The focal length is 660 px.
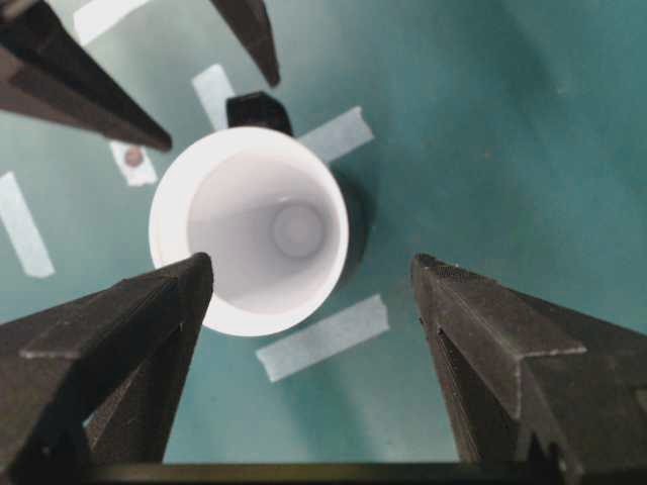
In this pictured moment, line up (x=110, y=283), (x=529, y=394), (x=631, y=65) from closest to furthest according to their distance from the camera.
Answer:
1. (x=529, y=394)
2. (x=631, y=65)
3. (x=110, y=283)

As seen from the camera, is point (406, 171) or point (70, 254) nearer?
point (406, 171)

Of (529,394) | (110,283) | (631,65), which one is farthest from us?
(110,283)

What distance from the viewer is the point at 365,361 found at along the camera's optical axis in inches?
12.69

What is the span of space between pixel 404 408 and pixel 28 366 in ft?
0.843

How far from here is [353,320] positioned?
0.323 m

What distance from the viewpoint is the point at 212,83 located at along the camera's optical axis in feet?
1.098

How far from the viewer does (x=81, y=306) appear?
102mm

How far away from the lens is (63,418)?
0.256ft

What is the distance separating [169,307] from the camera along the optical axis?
12.1 centimetres

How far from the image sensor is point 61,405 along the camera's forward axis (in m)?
0.077

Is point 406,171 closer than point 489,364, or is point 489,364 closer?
point 489,364

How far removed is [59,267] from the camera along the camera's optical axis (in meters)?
0.354

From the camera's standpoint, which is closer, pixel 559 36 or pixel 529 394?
pixel 529 394

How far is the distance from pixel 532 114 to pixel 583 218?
5.4 centimetres

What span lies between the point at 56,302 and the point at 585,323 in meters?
0.317

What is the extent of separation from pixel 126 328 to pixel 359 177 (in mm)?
232

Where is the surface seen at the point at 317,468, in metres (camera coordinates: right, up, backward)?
(0.000, -0.023, -0.070)

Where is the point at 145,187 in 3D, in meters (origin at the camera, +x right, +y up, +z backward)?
(-0.091, 0.034, -0.343)

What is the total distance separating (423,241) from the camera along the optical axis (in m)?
0.316

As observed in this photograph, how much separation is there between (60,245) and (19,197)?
1.40 inches

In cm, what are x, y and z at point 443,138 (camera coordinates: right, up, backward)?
(5.9, 5.4, -31.3)

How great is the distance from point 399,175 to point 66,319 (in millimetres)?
238
